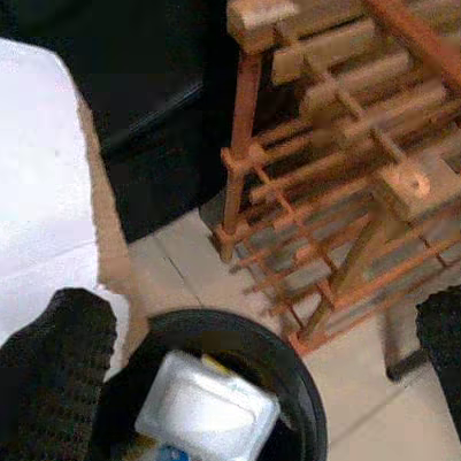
### Guess the length of the white container.
~145 mm

### depth from camera for the white container
~542 mm

### Teleop here, how wide is the white container so I can set the jaws?
~103 mm

